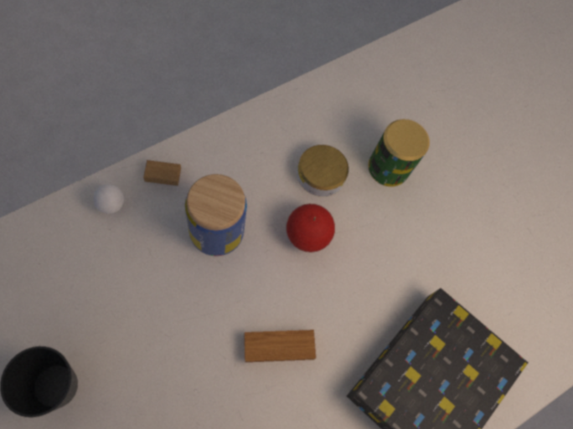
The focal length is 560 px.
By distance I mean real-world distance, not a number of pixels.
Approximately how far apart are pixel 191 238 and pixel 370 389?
349 mm

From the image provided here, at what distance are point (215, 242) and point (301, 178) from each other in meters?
0.196

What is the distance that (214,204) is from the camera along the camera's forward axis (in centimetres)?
78.4

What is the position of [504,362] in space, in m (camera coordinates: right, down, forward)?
(0.317, 0.215, 0.824)

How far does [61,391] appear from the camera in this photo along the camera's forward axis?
0.794 metres

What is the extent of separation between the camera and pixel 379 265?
0.919 meters

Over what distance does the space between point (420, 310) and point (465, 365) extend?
0.099m

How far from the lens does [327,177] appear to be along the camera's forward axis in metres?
0.927

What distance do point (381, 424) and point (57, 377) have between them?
470 mm

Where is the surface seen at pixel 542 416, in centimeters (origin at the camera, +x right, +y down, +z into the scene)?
(79.9, 63.3, 177.2)

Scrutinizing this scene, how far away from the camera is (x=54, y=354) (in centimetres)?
74.3

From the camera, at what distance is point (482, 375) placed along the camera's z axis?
81.3 centimetres

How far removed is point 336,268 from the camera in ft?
2.983

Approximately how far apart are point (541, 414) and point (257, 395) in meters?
1.317

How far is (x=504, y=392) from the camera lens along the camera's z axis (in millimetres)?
808

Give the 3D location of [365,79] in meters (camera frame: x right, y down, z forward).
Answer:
(0.147, -0.251, 1.048)

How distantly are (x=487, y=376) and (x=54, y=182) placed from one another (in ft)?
5.074

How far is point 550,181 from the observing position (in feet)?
3.320

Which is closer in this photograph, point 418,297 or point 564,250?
point 418,297
